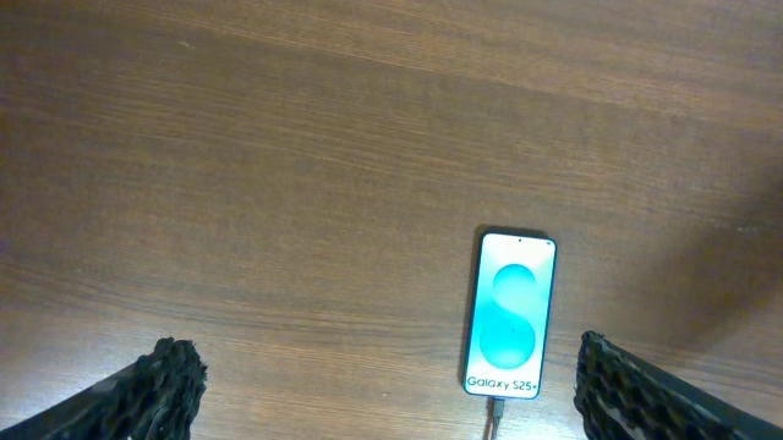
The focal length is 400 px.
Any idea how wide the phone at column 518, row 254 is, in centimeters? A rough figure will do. Best guess: 8cm.
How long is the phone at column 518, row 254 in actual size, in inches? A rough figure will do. About 6in, I think.
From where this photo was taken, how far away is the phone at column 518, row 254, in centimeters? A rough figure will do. About 38cm from the camera.
